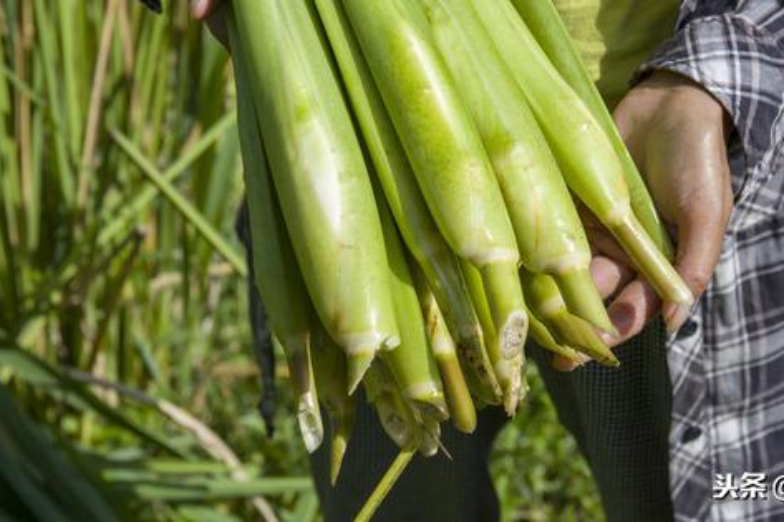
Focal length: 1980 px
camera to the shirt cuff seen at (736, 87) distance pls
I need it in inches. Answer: 43.6
